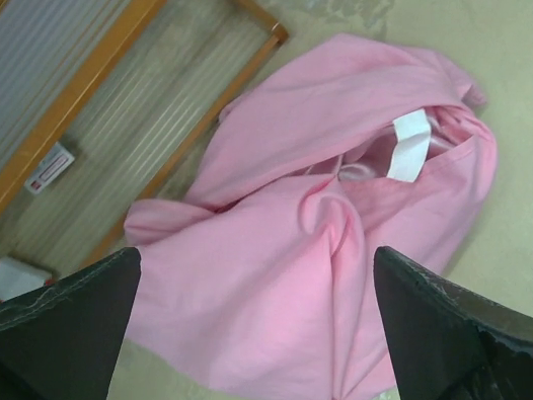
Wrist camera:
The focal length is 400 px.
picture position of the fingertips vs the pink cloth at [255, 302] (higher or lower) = higher
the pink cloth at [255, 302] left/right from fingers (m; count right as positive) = -0.011
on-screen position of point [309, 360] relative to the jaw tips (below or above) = below
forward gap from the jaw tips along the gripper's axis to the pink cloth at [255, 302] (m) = 0.080
